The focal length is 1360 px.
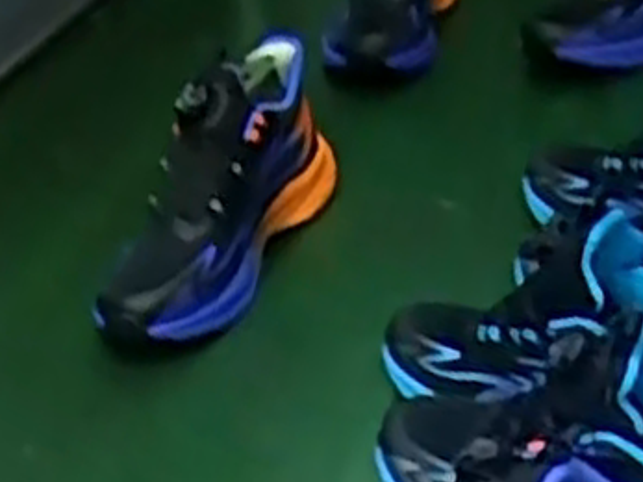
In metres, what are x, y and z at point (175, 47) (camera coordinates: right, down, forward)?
(-0.152, -0.202, 1.403)

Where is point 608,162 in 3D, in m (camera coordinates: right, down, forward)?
(0.189, -0.052, 0.914)

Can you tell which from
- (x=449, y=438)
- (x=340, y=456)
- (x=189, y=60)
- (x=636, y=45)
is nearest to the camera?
(x=449, y=438)

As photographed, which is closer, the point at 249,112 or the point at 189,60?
the point at 249,112

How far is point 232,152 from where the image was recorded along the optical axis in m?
0.950

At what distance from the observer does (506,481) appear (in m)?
0.580

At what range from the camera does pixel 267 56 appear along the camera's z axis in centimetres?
103.3

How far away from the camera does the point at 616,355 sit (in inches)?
24.46

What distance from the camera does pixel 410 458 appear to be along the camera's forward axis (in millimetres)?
721

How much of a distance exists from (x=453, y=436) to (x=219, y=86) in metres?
0.340

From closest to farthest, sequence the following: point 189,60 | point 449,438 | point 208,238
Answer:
point 449,438 → point 208,238 → point 189,60

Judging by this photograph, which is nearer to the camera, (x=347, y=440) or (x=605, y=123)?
(x=347, y=440)

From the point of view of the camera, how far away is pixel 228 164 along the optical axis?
3.103ft

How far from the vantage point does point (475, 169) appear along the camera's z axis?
45.93 inches

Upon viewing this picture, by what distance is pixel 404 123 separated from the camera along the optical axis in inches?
49.65

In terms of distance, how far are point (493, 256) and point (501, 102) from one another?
30.7 centimetres

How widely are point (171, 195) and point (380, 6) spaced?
42.4cm

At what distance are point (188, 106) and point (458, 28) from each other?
485mm

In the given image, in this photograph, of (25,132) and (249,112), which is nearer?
(249,112)

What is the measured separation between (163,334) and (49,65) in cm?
56.6

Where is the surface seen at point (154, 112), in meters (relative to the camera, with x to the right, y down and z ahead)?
(-0.165, -0.127, 1.332)

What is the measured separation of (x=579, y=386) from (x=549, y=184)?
35.0cm

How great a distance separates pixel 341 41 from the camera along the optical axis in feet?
4.201
